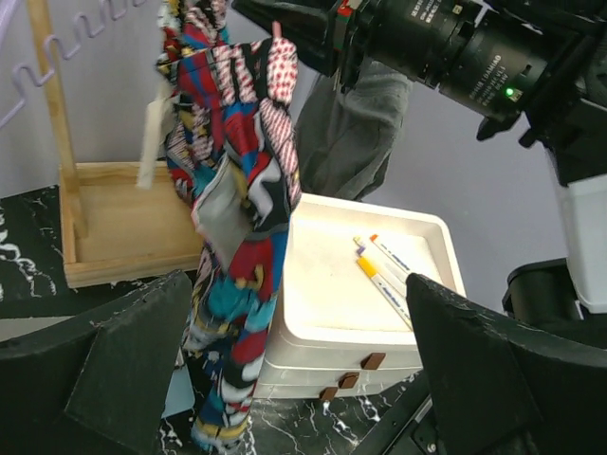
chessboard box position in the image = Not found
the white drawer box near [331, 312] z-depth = 45.2cm
